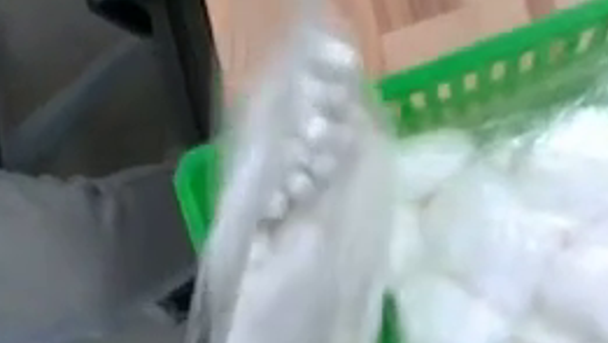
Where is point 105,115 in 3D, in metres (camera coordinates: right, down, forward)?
(-0.285, -0.082, 1.076)

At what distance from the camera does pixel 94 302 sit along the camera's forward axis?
1.897 feet

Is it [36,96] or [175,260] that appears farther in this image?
[36,96]

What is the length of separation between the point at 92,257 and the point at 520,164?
434mm

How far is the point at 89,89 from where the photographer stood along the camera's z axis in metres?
1.049

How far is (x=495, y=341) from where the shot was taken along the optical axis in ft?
0.684

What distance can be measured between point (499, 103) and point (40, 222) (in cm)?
43.9

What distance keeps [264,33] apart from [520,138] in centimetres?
9.9

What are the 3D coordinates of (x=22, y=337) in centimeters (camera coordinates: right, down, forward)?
(-21.7, 12.7, 55.2)

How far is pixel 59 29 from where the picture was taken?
1.090 m

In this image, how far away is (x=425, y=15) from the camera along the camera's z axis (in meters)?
0.263

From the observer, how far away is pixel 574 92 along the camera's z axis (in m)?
0.208

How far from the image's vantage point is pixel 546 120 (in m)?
0.209

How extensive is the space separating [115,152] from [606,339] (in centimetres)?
93.4

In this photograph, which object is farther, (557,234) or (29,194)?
(29,194)

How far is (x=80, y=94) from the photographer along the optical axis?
1.048 m
